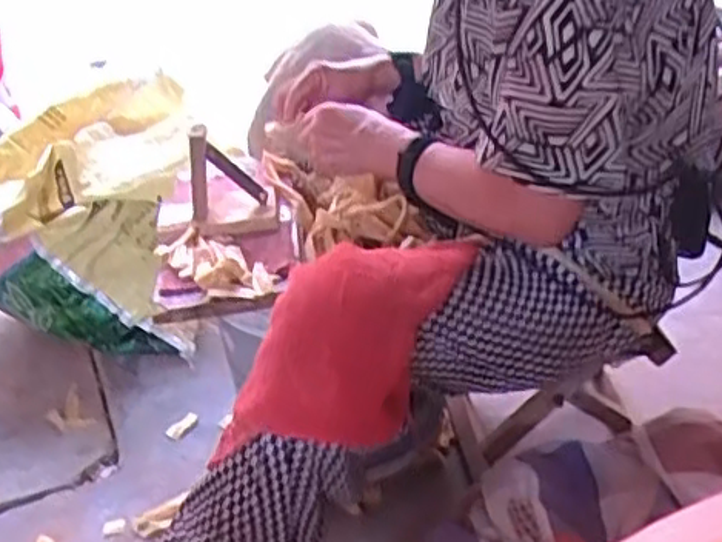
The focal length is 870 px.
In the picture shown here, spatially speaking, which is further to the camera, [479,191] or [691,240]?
[691,240]

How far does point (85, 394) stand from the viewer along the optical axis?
1273mm

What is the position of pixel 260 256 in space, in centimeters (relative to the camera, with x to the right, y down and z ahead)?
(-10.7, -1.6, 93.7)

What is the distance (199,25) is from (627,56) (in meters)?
1.04

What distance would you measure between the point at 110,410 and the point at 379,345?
2.229 ft

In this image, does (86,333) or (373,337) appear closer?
(373,337)

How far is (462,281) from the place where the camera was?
2.651 ft

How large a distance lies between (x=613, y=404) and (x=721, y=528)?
84.0cm

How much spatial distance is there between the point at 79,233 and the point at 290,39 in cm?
47.6

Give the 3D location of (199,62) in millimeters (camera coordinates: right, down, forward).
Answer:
(-311, -401, 1679)

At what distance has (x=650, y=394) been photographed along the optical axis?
1.13 meters

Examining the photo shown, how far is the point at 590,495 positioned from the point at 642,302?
211 millimetres

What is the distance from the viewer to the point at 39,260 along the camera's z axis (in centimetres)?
125.7

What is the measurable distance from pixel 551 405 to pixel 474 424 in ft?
0.36

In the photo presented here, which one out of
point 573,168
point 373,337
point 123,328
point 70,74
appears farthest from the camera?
point 70,74

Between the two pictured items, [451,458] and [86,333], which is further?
[86,333]

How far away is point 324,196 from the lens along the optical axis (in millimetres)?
1092

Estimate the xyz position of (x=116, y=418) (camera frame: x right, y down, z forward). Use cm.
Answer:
(-34.4, 20.7, 122.5)

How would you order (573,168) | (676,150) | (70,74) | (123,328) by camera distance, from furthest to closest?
(70,74)
(123,328)
(676,150)
(573,168)

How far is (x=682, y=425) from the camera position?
0.86 metres

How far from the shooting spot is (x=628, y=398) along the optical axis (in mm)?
1129

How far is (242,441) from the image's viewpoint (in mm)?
774

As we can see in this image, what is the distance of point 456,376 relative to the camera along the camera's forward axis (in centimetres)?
83.0
